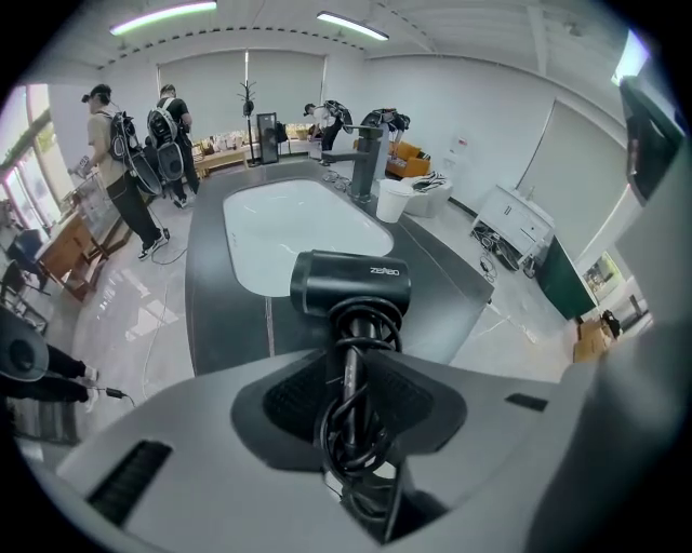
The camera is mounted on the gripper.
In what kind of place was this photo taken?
A bright indoor room with white walls

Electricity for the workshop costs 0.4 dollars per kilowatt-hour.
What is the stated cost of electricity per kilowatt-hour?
0.4 dollars

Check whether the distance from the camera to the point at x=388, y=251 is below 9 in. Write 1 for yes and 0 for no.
0

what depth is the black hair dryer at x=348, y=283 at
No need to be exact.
Close to 6 in.

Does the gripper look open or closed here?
Closed on the hair dryer's handle

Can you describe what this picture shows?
A fisheye view of a gripper at a dark counter with a white sink, with a black hair dryer in front and several people in a bright room behind.

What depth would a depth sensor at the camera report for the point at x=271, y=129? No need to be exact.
About 94 in.

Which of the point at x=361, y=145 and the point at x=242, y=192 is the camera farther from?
The point at x=242, y=192 is the more distant one.

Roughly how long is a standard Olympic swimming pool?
50 metres

